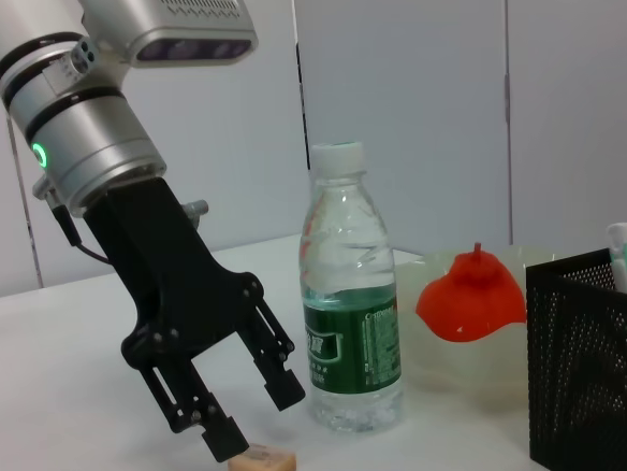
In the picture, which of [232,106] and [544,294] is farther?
[232,106]

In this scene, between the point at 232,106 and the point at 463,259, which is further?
the point at 232,106

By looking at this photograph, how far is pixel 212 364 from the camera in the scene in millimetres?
548

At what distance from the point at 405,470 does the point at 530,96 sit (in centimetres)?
41.6

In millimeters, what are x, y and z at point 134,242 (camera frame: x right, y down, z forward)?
(-88, 3, 323)

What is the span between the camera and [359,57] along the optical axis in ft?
2.859

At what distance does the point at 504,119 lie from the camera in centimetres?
67.2

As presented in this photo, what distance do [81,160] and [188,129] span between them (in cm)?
62.5

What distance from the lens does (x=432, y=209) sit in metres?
0.796

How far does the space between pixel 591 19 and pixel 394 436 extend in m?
0.401

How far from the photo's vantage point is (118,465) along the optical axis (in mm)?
402

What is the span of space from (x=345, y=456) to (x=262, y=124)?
0.684 metres

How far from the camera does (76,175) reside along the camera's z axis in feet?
1.074

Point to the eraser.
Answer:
[263,467]

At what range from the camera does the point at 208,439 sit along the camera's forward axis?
1.101ft

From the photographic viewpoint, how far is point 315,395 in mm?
419

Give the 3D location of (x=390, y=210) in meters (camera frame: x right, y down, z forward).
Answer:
(0.103, -0.034, 0.872)
